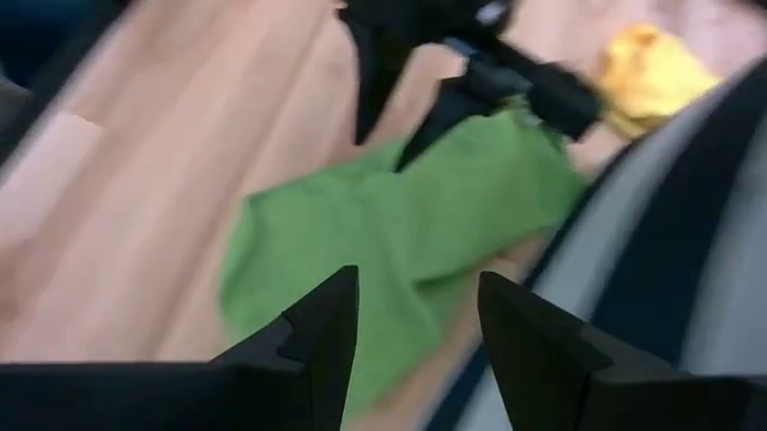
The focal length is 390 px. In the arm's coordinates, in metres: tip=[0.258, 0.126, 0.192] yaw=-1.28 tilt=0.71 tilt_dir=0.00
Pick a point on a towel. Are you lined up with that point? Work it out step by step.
Towel: at (396, 240)
Going straight down, the gripper lands at: (335, 319)
Offset right in the image ≈ 0.047 m
Offset up in the image ≈ 0.064 m
Image right, in the arm's axes = (cos(yaw), sin(yaw)) = (cos(-1.28), sin(-1.28)) = (0.287, -0.958)
Image up, in the arm's axes = (-sin(yaw), cos(yaw)) = (0.958, 0.287)
Move = offset right · image right + offset up · image up = 0.047 · (0.287, -0.958) + 0.064 · (0.958, 0.287) = (0.075, -0.027) m
Target = tip + move = (0.258, 0.126) + (0.075, -0.027) = (0.333, 0.099) m
Length of the move = √(0.075² + (-0.027)²) = 0.080 m
Lined up (within 0.02 m)? 0.080 ≥ 0.02, so no
